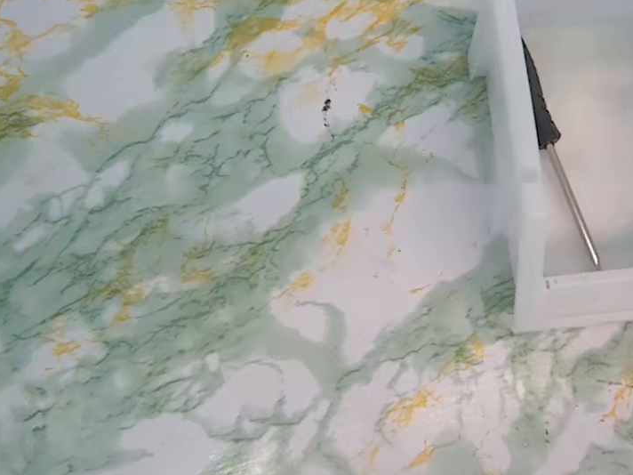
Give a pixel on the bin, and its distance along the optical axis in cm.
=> (630, 292), 26.0 centimeters
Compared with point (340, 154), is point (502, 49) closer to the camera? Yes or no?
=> yes
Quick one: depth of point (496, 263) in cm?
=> approximately 31.3 centimeters
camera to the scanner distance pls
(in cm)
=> can't see any scanner
